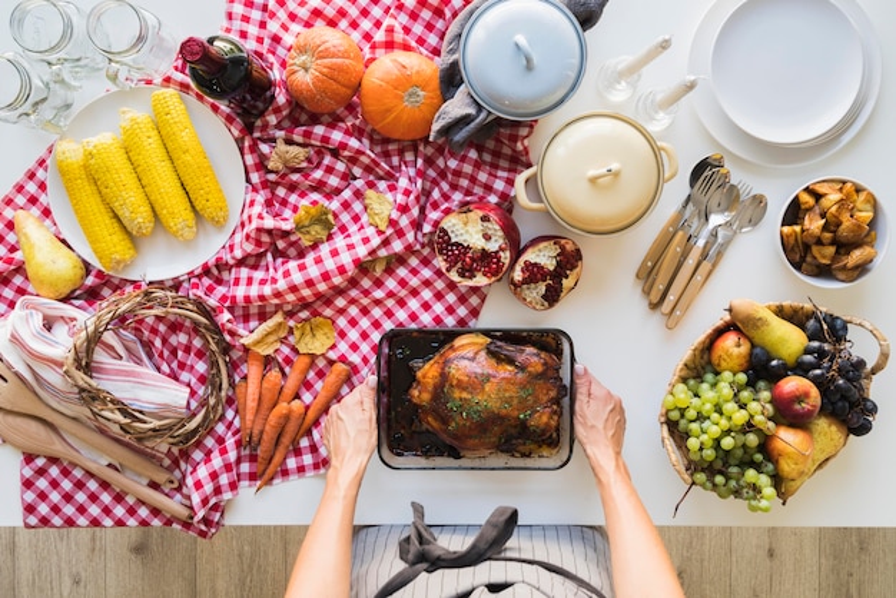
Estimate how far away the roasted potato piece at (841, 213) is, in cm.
126.4
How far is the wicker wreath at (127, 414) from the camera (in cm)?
132.6
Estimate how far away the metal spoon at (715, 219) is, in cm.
134.1
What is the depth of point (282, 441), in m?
1.40
